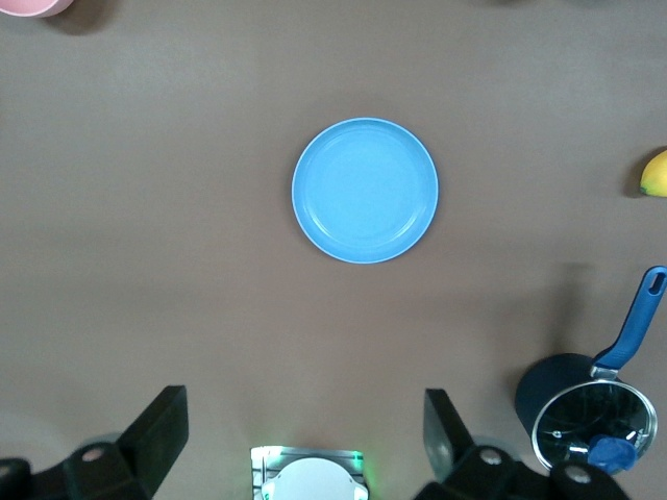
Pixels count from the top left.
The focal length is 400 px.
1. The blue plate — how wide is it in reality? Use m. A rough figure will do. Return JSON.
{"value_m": 0.20}
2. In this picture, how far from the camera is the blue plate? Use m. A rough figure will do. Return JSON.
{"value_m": 0.55}
